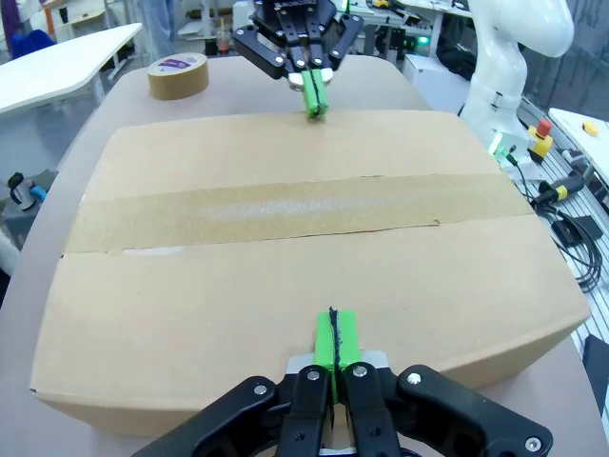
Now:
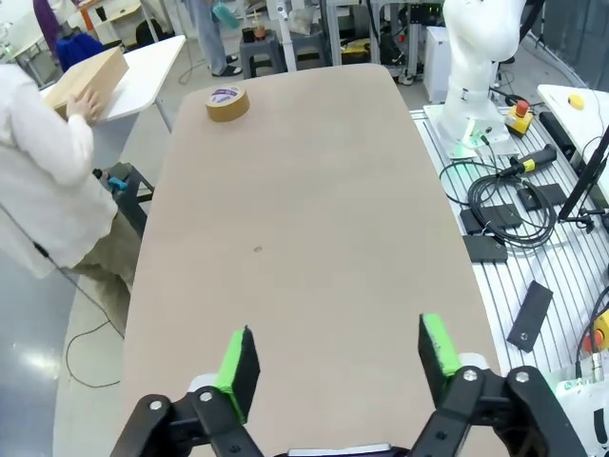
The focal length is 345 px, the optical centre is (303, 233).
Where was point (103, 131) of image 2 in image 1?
[43, 140]
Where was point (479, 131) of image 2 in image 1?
[503, 149]
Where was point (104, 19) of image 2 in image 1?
[65, 21]
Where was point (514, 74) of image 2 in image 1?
hidden
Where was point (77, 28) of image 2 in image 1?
[38, 28]
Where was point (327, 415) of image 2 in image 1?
out of view
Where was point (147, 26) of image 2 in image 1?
hidden
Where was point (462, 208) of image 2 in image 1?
hidden
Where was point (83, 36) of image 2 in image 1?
[39, 33]
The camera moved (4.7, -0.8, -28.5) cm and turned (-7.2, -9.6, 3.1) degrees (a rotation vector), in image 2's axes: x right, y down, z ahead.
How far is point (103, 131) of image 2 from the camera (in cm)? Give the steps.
Match in image 1: (43, 140)
Lens distortion: too large to triangulate
Estimated depth ≈ 249.6 cm
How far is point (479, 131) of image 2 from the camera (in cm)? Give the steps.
Match in image 1: (503, 149)
Lens distortion: too large to triangulate
Estimated depth ≈ 81.6 cm
